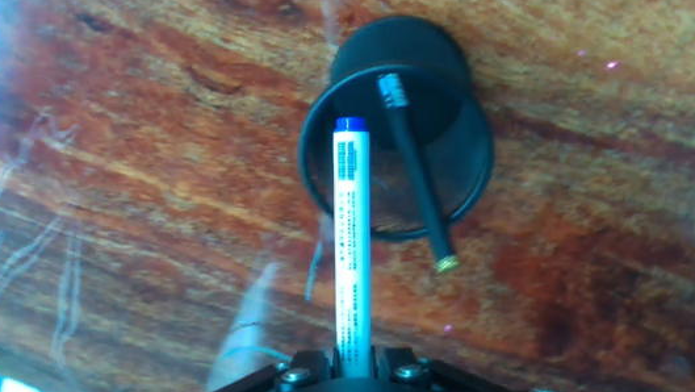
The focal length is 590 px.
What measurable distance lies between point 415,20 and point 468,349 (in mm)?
252

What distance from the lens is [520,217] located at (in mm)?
390

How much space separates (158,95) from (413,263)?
0.663 feet

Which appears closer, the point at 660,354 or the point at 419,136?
the point at 419,136

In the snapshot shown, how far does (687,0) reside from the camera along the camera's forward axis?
0.313 metres

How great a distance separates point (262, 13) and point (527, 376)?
330 millimetres

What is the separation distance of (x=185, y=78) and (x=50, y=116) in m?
0.096

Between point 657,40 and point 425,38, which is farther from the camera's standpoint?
point 657,40

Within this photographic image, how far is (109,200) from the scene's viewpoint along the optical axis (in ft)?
1.363

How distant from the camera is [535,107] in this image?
35.1 cm

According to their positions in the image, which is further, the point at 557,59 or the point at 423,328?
the point at 423,328

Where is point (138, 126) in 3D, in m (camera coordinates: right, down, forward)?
(-0.133, -0.044, 0.385)

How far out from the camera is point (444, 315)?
1.432 feet

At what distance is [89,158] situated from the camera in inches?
15.75

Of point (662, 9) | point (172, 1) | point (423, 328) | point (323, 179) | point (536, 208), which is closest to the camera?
point (323, 179)

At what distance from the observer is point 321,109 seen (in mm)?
262

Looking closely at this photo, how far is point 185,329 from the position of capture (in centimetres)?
46.9

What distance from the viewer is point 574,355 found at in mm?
444

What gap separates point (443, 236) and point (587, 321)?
21.5 centimetres

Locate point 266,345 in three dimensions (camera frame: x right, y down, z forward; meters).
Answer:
(-0.064, 0.117, 0.469)

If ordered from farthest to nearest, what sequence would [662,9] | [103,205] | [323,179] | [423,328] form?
[423,328]
[103,205]
[662,9]
[323,179]

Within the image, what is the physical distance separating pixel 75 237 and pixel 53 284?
2.06 inches

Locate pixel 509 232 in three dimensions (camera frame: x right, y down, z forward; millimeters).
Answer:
(109, 24, 396)
